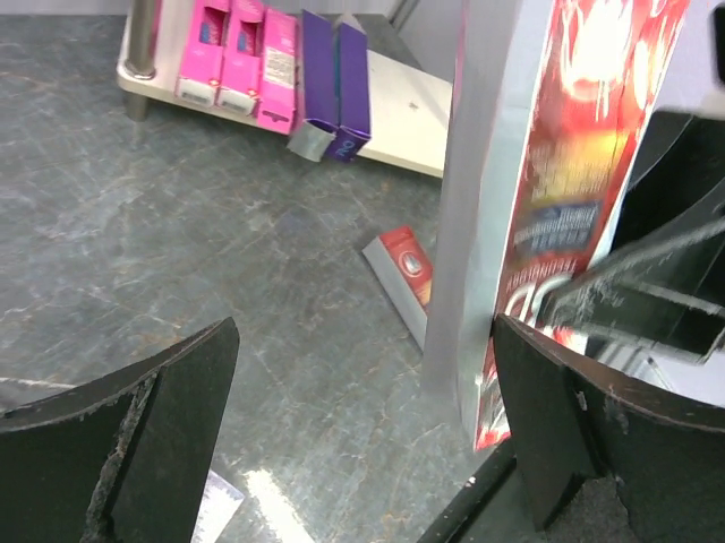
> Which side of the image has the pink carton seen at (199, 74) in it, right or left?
Left.
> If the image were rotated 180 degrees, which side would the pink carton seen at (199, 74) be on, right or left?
Right.
